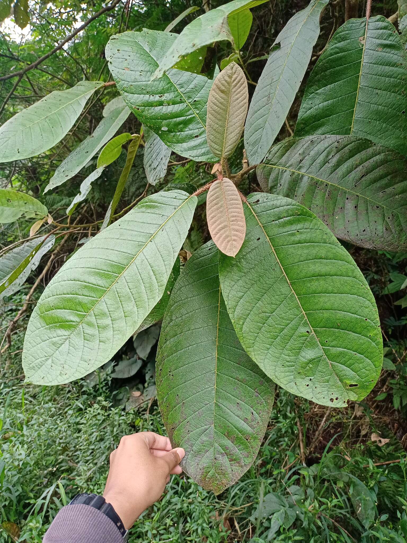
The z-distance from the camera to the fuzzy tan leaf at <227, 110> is 19.0 inches.
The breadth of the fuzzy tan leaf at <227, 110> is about 1.8 inches.
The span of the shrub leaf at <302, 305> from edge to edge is 5.8 inches.
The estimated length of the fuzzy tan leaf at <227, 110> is 4.4 inches.
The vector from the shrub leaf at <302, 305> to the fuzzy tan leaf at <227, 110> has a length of 9.6 inches.
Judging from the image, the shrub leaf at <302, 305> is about 9.6 inches long.
